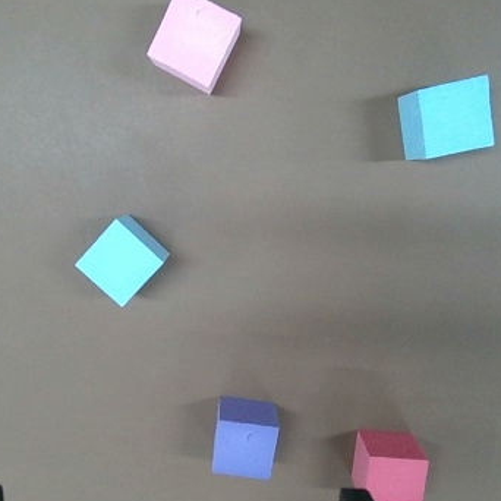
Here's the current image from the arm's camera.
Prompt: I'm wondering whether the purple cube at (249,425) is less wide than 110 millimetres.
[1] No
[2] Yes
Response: 2

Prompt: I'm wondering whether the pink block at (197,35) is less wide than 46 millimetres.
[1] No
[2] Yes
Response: 1

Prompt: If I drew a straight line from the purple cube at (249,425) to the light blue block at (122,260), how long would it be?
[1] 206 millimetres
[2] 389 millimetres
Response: 1

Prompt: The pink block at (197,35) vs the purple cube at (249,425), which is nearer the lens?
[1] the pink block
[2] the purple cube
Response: 1

